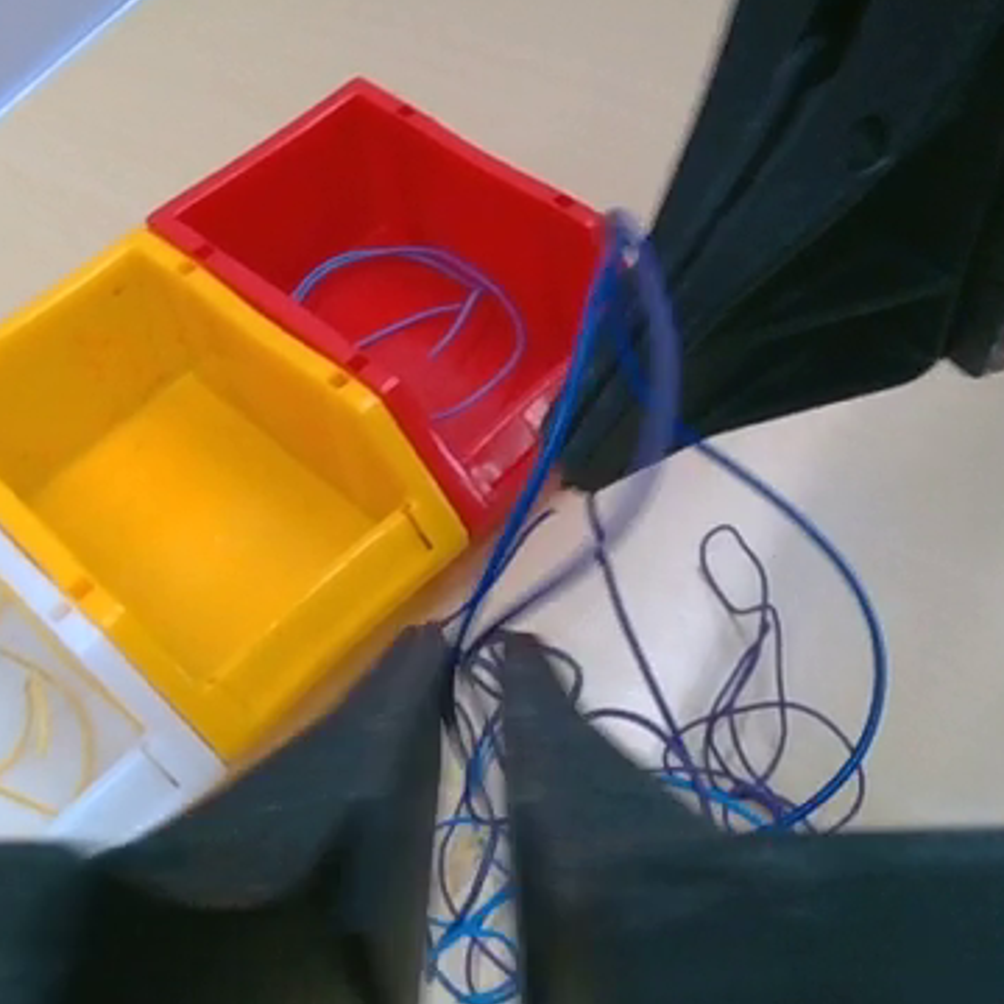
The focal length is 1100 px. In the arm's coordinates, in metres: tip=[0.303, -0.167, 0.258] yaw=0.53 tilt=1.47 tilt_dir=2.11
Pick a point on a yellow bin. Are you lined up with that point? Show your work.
Yellow bin: pixel (216, 492)
Where the gripper would land if it went straight down: (546, 990)
Gap right in the picture ≈ -0.134 m
Gap up in the picture ≈ 0.198 m
Picture right, in the arm's axes = (cos(yaw), sin(yaw)) = (cos(0.53), sin(0.53)) = (0.863, 0.506)
Picture up, in the arm's axes = (-sin(yaw), cos(yaw)) = (-0.506, 0.863)
Move = gap right × picture right + gap up × picture up = -0.134 × (0.863, 0.506) + 0.198 × (-0.506, 0.863) = (-0.216, 0.103) m
New position = tip + move = (0.303, -0.167) + (-0.216, 0.103) = (0.087, -0.064) m
Distance to move = √((-0.216)² + 0.103²) = 0.239 m
Lined up (within 0.02 m)? 0.239 ≥ 0.02, so no
